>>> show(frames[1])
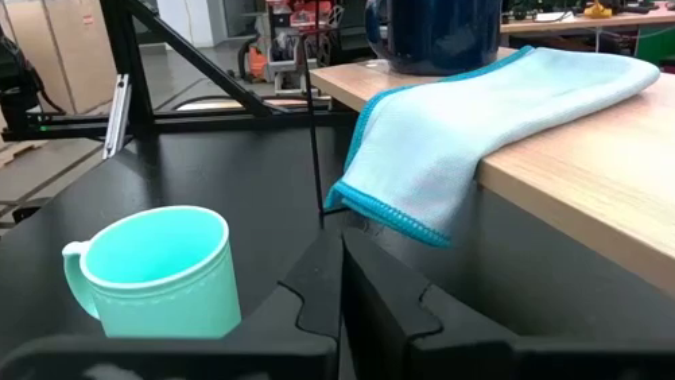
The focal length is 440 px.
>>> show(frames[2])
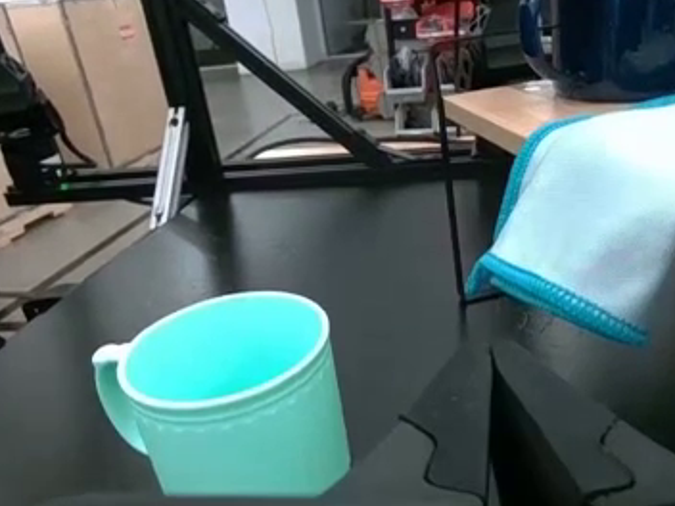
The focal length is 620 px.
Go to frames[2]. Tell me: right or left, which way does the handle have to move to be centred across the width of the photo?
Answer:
Right
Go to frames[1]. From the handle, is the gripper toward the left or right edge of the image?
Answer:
Right
